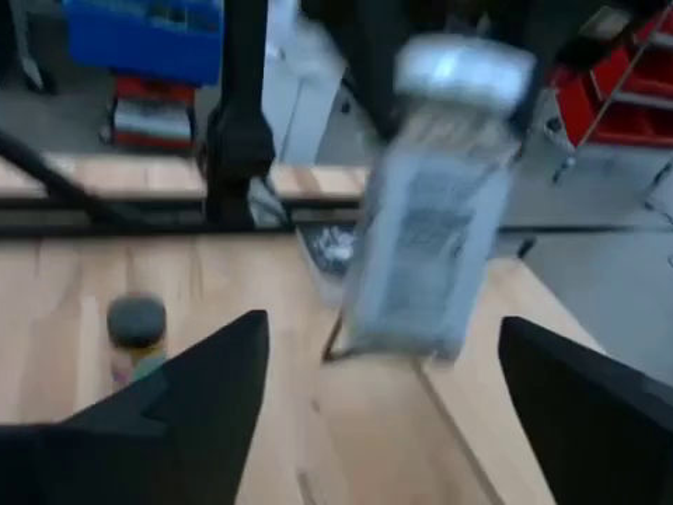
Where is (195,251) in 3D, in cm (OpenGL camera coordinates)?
(-18.3, 0.1, -59.3)

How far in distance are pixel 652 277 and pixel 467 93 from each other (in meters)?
2.73

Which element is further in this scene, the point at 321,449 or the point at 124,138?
the point at 124,138

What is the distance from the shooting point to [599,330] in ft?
6.16

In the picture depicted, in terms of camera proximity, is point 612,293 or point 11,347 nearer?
point 11,347

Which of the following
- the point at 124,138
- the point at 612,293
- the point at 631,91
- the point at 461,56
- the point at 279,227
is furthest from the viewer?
the point at 631,91

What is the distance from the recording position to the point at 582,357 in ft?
0.27

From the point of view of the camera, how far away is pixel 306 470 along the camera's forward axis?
1.361ft

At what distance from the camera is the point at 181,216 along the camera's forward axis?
62.0 centimetres

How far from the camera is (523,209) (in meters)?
2.53

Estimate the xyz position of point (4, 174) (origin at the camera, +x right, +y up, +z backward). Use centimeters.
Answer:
(-43.6, 10.2, -60.1)

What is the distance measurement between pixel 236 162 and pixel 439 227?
0.44 m

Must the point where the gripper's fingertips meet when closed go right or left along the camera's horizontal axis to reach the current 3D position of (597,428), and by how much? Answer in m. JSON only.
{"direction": "right", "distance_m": 0.029}

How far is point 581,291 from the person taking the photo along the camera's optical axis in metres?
2.07

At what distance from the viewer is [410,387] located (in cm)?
51.5

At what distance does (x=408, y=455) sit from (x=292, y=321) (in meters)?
0.20

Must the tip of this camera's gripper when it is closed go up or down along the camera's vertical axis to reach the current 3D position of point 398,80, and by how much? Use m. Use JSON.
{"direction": "up", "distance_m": 0.076}

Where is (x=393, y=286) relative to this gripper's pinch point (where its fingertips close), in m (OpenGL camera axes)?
(0.007, 0.008, -0.043)

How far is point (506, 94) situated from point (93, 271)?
0.52 m

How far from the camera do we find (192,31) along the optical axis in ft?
5.85

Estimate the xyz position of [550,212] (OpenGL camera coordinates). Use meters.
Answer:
(1.236, 0.230, -2.598)

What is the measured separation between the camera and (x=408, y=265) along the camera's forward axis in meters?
0.15

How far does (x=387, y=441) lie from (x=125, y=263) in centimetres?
36.6

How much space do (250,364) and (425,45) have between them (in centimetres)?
11.2

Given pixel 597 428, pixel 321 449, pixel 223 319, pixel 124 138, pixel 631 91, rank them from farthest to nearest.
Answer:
pixel 631 91 → pixel 124 138 → pixel 223 319 → pixel 321 449 → pixel 597 428

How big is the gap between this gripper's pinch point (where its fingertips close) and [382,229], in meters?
0.05
